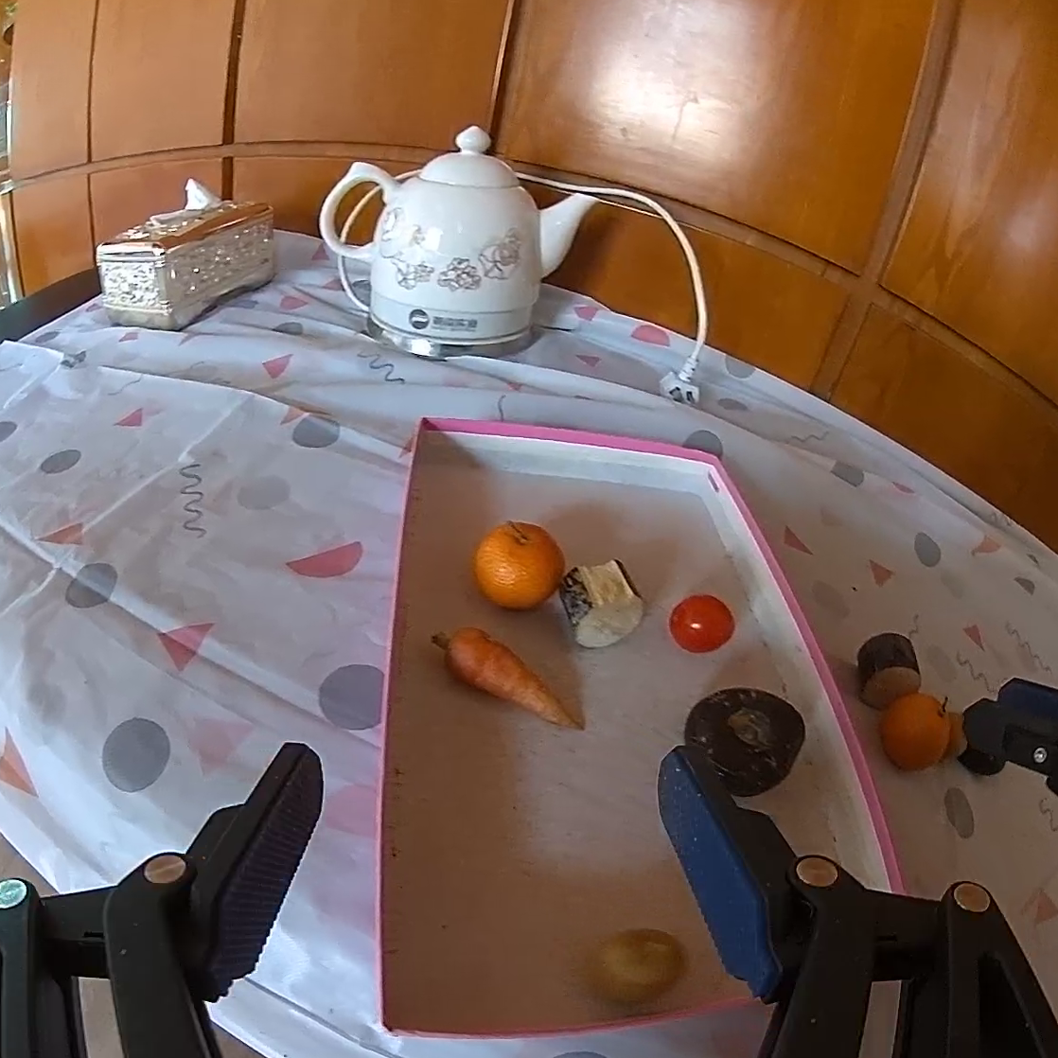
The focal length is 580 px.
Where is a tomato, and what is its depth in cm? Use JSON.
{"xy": [702, 621], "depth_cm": 24.9}
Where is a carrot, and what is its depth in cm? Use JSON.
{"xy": [505, 678], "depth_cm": 22.2}
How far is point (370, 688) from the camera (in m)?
0.229
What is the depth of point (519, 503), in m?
0.323
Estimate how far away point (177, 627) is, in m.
0.233
